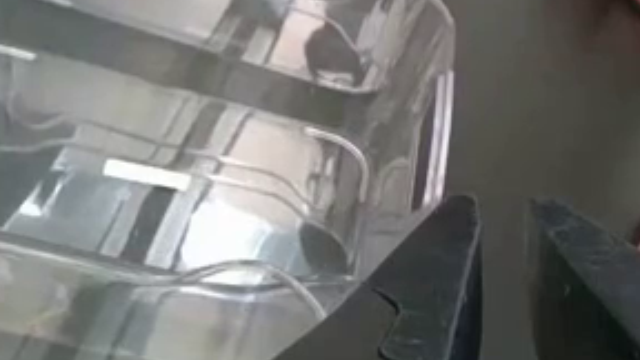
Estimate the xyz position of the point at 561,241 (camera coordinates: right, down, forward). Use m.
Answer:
(0.029, 0.007, 0.084)

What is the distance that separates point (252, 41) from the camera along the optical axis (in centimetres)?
45.1

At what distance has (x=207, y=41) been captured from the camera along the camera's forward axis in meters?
0.445

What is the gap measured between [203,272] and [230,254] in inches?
0.68

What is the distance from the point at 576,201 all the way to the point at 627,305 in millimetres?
379

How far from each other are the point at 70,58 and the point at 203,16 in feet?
0.273

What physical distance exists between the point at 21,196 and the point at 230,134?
0.340 ft

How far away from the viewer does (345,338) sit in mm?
65

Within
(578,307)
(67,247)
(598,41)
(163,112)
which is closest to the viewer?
(578,307)

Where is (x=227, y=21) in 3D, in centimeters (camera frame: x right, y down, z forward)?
(-5.6, -10.0, 45.6)

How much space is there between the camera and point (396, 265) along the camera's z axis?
80mm

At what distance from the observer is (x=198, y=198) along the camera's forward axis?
1.226ft

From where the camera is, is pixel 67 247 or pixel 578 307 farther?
pixel 67 247

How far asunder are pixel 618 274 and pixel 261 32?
40.1cm

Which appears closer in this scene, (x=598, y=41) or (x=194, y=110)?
(x=194, y=110)

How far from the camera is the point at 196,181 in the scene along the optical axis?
0.379 metres

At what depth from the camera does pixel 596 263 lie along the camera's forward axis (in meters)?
0.078

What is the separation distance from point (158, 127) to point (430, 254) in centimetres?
33.1

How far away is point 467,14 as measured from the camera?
51.8 centimetres

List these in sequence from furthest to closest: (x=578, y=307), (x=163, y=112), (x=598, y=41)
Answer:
(x=598, y=41)
(x=163, y=112)
(x=578, y=307)

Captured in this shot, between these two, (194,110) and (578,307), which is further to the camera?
(194,110)

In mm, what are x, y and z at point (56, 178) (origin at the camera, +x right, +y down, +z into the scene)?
(-123, -2, 367)

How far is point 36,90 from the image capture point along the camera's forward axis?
39.7cm
